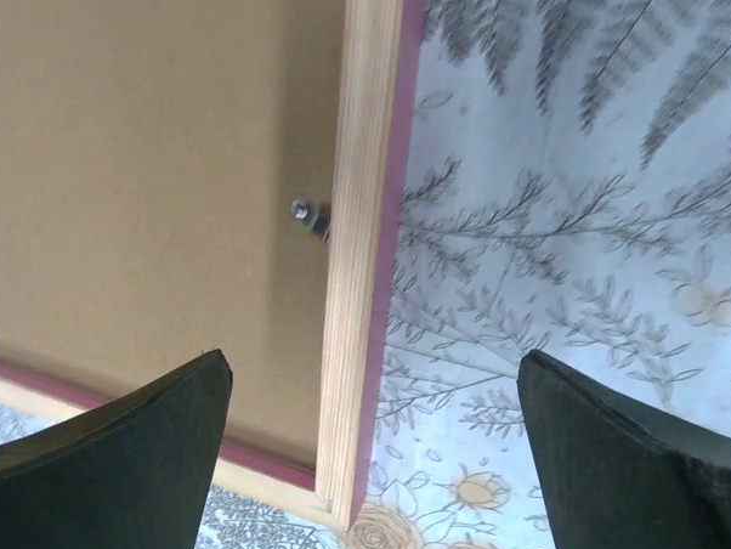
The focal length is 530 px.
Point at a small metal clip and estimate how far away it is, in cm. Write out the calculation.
Position in the image: (311, 215)
Opposite edges: (295, 199), (330, 231)
Size in pixels = √((330 - 295)² + (231 - 199)²) = 47 px
True size ≈ 1.5 cm
Distance = focal length × true size / size in pixels = 530 × 1.5 / 47 = 16.9 cm
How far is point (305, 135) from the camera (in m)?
0.161
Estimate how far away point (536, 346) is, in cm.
16.7
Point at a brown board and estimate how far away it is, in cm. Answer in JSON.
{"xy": [96, 134], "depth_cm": 18.5}
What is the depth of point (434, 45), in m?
0.147
